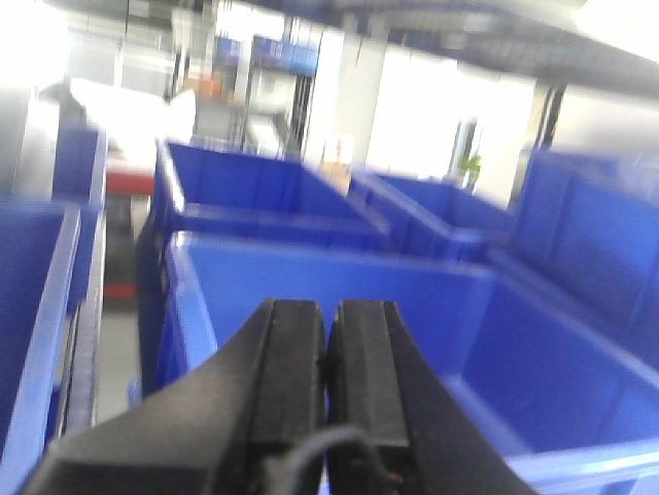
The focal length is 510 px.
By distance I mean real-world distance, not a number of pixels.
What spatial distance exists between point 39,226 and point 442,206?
3.065 feet

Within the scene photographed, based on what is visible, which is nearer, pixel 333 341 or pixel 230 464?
pixel 230 464

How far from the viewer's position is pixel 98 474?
0.054 meters

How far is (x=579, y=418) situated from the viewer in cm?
57.4

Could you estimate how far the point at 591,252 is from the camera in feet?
2.411

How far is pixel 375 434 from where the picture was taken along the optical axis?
0.074m

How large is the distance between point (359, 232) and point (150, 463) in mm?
711

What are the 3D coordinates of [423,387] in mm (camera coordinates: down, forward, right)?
(28, 86, 18)

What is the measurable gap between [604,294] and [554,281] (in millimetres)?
88

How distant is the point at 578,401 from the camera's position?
57.9 cm

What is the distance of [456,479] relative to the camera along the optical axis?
0.063 metres

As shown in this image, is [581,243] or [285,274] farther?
[581,243]

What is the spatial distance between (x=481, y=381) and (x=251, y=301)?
34.7 cm

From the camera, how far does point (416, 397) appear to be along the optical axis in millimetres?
83

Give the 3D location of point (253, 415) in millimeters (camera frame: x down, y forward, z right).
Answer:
(29, 78, -10)

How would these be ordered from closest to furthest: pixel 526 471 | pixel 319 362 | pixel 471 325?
pixel 319 362 → pixel 526 471 → pixel 471 325

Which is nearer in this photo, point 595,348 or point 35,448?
point 35,448

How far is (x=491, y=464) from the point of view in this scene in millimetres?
67

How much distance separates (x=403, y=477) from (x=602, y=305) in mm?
740

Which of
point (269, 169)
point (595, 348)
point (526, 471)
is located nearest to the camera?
point (526, 471)

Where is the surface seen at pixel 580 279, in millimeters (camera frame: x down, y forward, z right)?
(81, 742, 378)

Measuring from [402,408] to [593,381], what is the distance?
0.586 meters

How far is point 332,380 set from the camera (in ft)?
0.325
